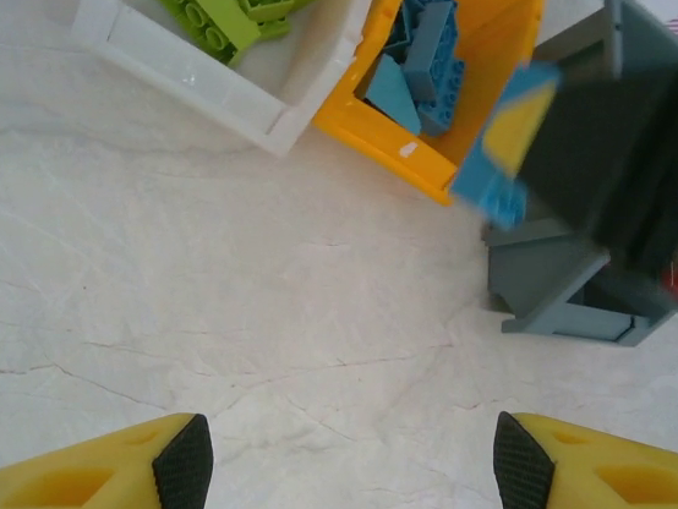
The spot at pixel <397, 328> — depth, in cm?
34.4 cm.
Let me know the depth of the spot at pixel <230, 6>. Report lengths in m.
Maybe 0.268 m.
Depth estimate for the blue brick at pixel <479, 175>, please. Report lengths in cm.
Roughly 21.2 cm.
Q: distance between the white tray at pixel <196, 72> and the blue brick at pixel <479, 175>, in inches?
6.0 in
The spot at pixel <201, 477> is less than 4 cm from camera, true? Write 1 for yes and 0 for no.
0
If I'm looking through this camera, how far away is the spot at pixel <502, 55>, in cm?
Looks like 35.6 cm.
